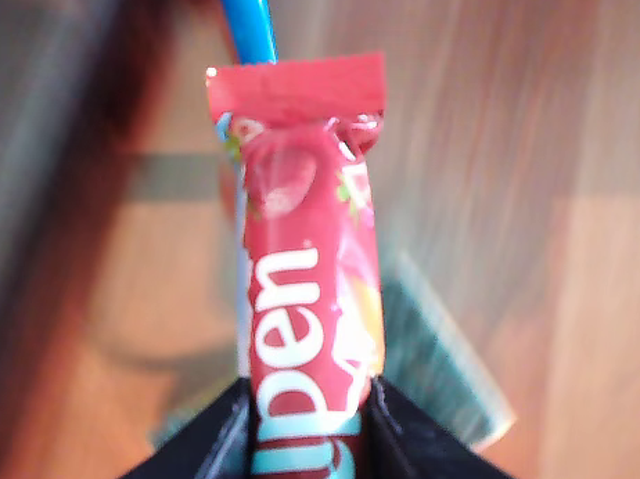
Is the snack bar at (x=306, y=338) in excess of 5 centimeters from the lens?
Yes.
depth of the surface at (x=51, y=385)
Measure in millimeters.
231 millimeters, roughly.
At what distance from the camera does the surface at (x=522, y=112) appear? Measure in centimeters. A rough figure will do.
I'd say 26 centimeters.
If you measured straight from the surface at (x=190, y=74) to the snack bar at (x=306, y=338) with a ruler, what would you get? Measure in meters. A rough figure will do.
They're about 0.19 meters apart.
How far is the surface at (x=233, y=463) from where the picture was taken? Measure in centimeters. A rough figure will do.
Depth: 10 centimeters.
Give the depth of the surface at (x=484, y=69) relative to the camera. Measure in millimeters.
Estimated at 266 millimeters.
